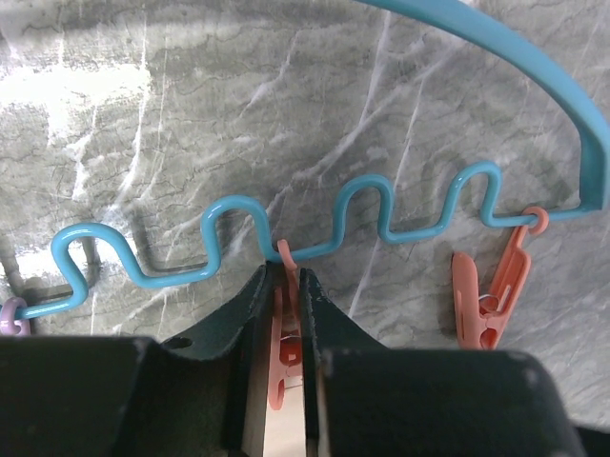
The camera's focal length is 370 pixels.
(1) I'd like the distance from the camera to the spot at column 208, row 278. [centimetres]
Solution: 15cm
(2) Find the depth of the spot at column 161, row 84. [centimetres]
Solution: 12cm
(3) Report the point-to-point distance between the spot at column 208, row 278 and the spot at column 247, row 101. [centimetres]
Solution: 7cm
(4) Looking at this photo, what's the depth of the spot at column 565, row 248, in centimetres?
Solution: 19cm
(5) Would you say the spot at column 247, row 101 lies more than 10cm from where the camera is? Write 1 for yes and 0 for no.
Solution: 1
